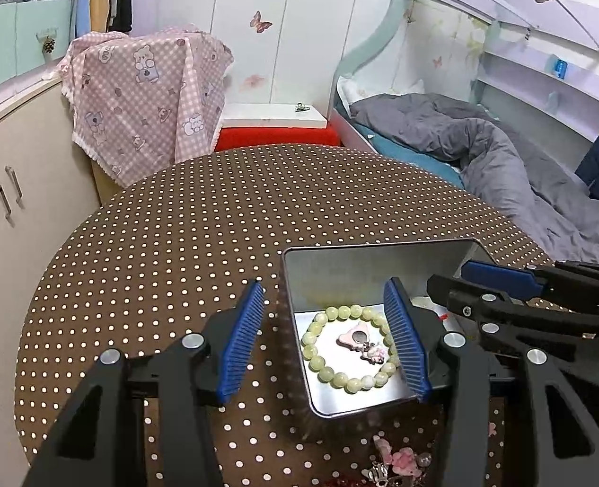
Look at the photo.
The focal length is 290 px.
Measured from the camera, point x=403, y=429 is 145 mm away.
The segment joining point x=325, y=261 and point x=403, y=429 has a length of 117 mm.
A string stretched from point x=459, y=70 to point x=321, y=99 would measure 1073 mm.
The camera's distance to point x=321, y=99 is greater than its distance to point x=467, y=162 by 567 mm.
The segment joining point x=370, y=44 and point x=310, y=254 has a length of 1767 mm.
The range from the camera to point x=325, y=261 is 169 mm.
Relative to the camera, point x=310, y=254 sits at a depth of 162 mm.
